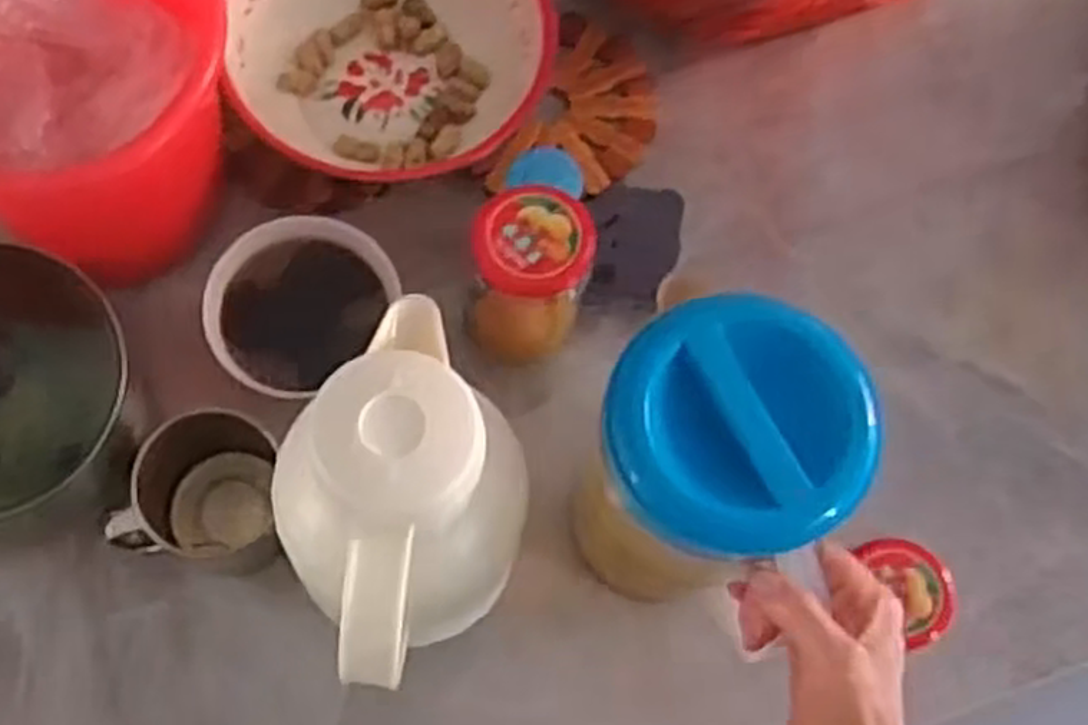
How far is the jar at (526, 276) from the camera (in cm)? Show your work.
Endpoints: (530, 188), (530, 363)
True size ≈ 11.3 cm
Size in pixels = 363 - 188 = 175 px
Focal length ≈ 1060 px
Depth = focal length * true size / size in pixels = 1060 * 11.3 / 175 = 68.4 cm
